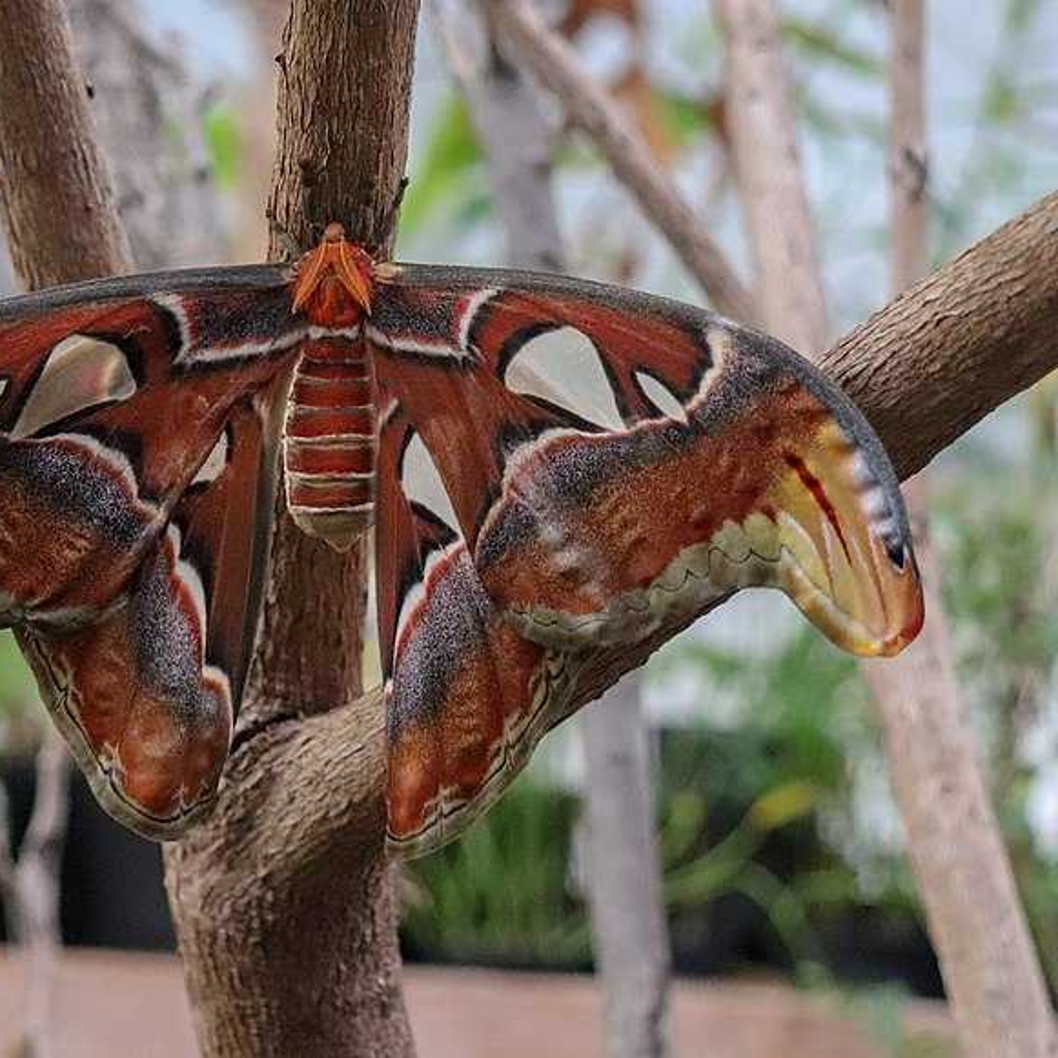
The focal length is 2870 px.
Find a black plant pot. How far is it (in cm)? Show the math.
Location: (99, 869)
Edges: (17, 763), (159, 949)
Size in pixels = √((159 - 17)² + (949 - 763)²) = 234 px
Real size ≈ 16.0 cm
Depth = focal length · real size / size in pixels = 2870 · 16.0 / 234 = 196.2 cm
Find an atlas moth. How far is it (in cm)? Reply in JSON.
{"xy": [323, 416], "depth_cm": 60.6}
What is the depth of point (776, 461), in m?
0.555
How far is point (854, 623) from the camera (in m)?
0.540
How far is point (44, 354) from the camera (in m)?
0.596
